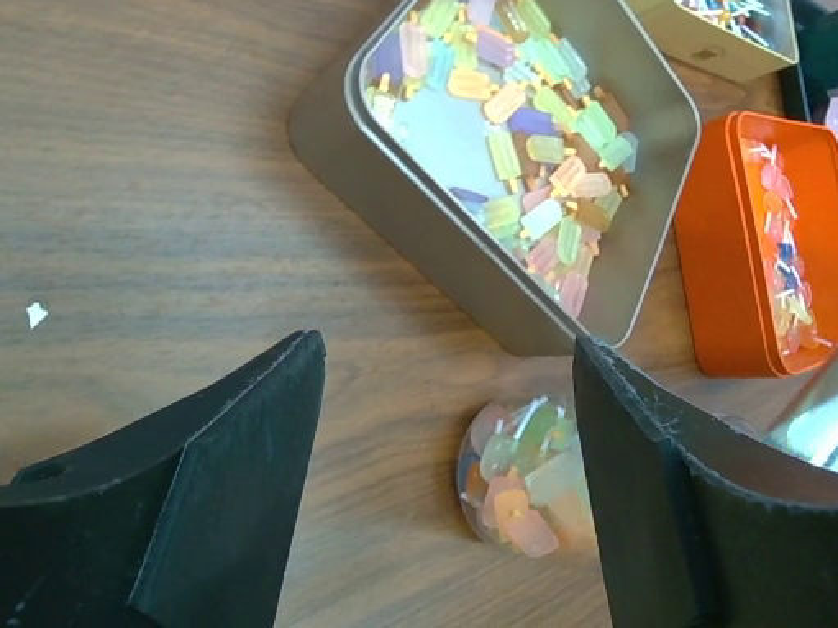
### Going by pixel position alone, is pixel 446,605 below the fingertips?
yes

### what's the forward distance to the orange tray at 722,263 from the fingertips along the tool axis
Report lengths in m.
0.198 metres

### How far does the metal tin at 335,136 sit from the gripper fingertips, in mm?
137 millimetres

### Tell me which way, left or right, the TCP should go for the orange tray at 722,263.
right

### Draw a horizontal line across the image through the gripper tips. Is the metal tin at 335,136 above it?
yes

